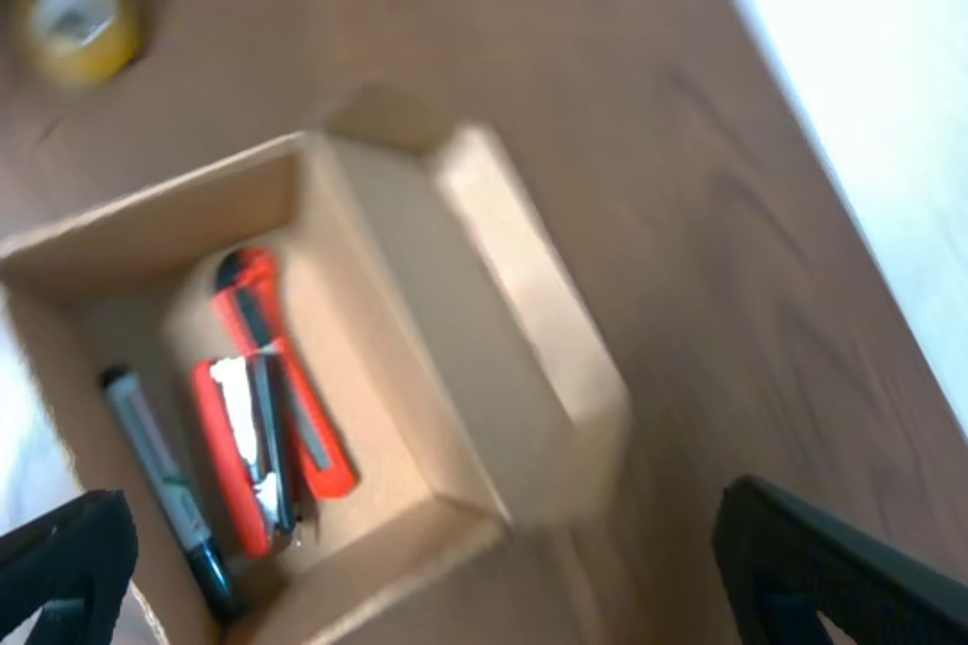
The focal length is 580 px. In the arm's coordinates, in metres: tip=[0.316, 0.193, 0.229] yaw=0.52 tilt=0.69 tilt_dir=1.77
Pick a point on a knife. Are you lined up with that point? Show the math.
Knife: at (307, 430)
Going straight down, the gripper lands at: (307, 474)
Gap right in the image ≈ -0.001 m
Gap up in the image ≈ 0.024 m
Image right, in the arm's axes = (cos(yaw), sin(yaw)) = (cos(0.52), sin(0.52)) = (0.868, 0.497)
Image up, in the arm's axes = (-sin(yaw), cos(yaw)) = (-0.497, 0.868)
Move = gap right × image right + gap up × image up = -0.001 × (0.868, 0.497) + 0.024 × (-0.497, 0.868) = (-0.013, 0.020) m
New position = tip + move = (0.316, 0.193) + (-0.013, 0.020) = (0.303, 0.213) m
Length of the move = √((-0.013)² + 0.020²) = 0.024 m
Lined up (within 0.02 m)? 0.024 ≥ 0.02, so no
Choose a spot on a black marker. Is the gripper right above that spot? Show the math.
Black marker: at (155, 470)
Going straight down, the gripper lands at: (307, 474)
Gap right in the image ≈ -0.077 m
Gap up in the image ≈ 0.002 m
Image right, in the arm's axes = (cos(yaw), sin(yaw)) = (cos(0.52), sin(0.52)) = (0.868, 0.497)
Image up, in the arm's axes = (-sin(yaw), cos(yaw)) = (-0.497, 0.868)
Move = gap right × image right + gap up × image up = -0.077 × (0.868, 0.497) + 0.002 × (-0.497, 0.868) = (-0.068, -0.037) m
New position = tip + move = (0.316, 0.193) + (-0.068, -0.037) = (0.248, 0.156) m
Length of the move = √((-0.068)² + (-0.037)²) = 0.077 m
Lined up (within 0.02 m)? 0.077 ≥ 0.02, so no
